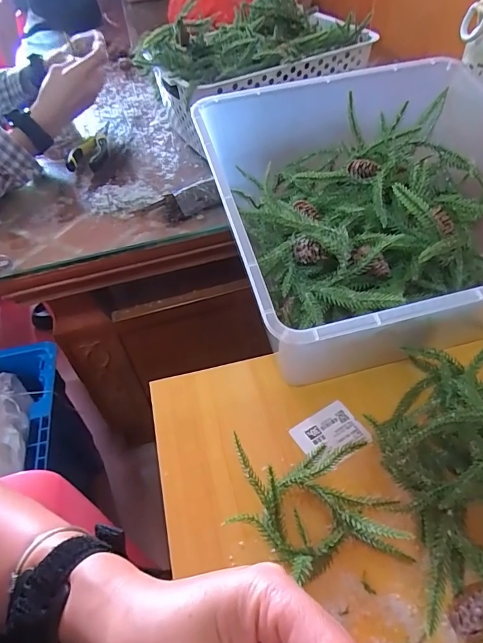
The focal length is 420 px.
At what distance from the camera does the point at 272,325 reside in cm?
28.4

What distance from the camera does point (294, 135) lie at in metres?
0.520

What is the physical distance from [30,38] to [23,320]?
2.571 feet

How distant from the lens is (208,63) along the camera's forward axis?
61.5cm

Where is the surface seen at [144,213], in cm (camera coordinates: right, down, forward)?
(-13.0, -14.4, 56.9)

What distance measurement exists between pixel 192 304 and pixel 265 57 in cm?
35.6

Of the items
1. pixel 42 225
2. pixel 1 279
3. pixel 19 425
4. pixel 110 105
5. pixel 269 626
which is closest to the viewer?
pixel 269 626

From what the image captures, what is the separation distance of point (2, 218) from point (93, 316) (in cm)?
18.8

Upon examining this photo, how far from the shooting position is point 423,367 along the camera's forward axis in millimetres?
409

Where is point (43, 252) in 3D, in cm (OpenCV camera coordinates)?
(-25.1, -8.7, 53.6)

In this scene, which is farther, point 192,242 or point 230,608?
point 192,242

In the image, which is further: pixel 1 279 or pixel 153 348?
pixel 153 348

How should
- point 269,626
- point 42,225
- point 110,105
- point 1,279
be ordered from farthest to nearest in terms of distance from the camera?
1. point 110,105
2. point 42,225
3. point 1,279
4. point 269,626

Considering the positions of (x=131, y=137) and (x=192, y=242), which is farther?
(x=131, y=137)

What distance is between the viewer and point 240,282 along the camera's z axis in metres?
0.682

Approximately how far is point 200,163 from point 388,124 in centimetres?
29.6

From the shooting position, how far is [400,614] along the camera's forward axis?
285mm

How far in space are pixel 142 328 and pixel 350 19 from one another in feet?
1.878

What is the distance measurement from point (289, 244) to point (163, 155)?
1.294 feet

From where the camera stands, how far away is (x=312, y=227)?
364 millimetres

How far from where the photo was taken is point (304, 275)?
0.392m

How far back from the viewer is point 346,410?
39.1 cm

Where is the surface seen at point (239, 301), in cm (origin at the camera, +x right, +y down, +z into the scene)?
(-0.3, -3.1, 67.9)
